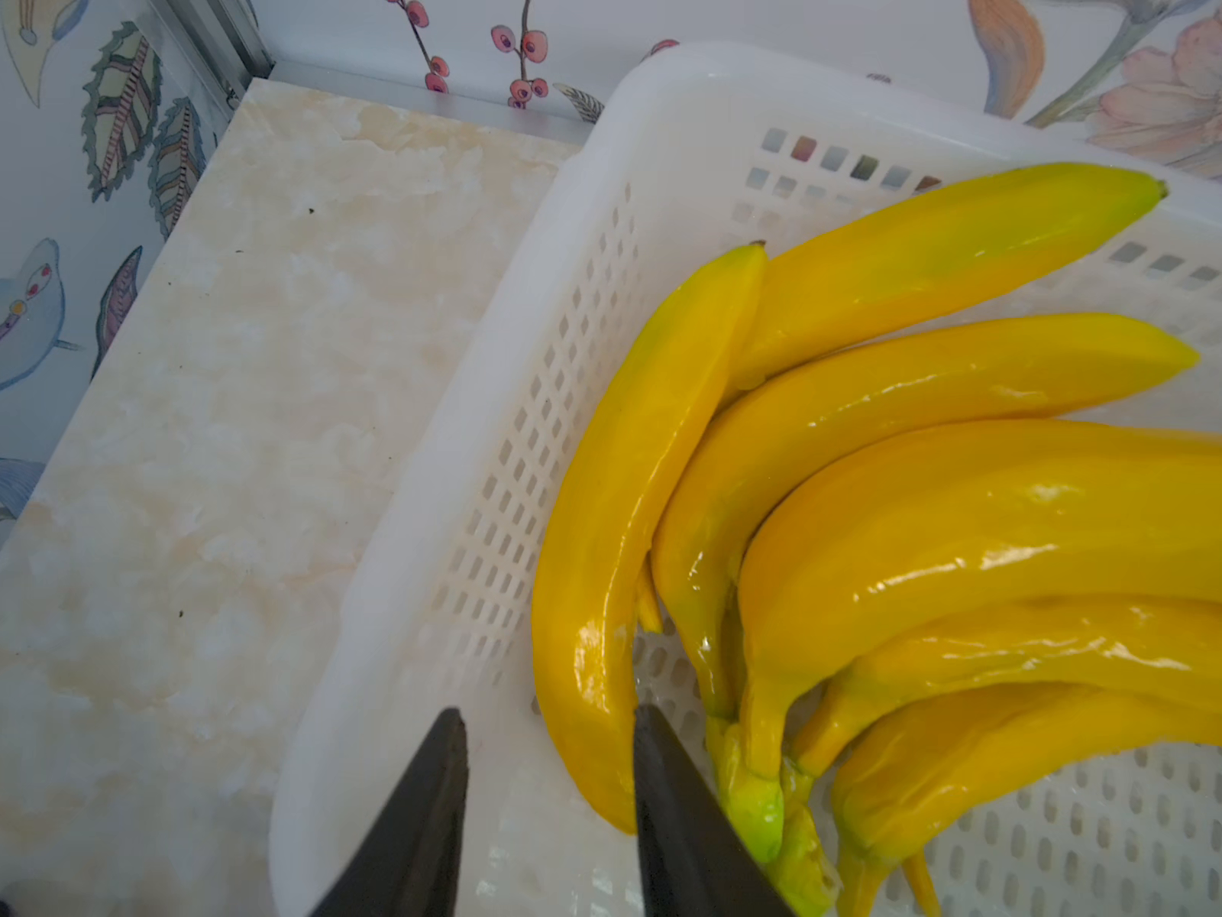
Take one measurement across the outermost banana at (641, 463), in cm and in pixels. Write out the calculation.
Actual size ≈ 15.8 cm
Edge pixels: (567, 770), (686, 280)
Size in the image = √((686 − 567)² + (770 − 280)²) = 504 px
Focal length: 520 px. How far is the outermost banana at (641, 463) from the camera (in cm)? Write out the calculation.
Distance = focal length × actual size / size in the image = 520 × 15.8 / 504 = 16.3 cm
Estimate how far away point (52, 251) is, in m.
0.28
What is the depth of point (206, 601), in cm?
22.7
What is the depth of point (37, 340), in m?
0.28
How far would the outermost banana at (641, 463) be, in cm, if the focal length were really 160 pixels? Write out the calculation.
Distance = focal length × actual size / size in the image = 160 × 15.8 / 504 = 5.0 cm
